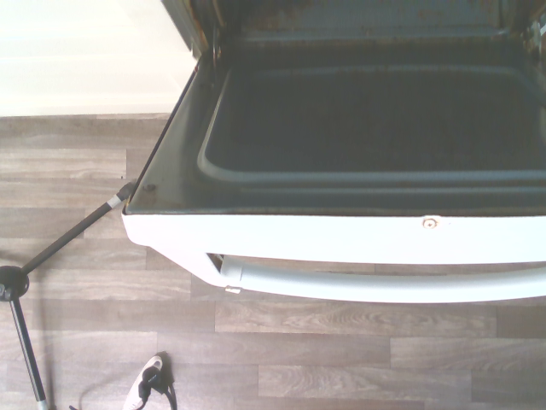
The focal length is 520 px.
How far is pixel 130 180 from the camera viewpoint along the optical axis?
115.6cm

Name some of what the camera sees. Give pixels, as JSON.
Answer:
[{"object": "handle", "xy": [384, 286]}]
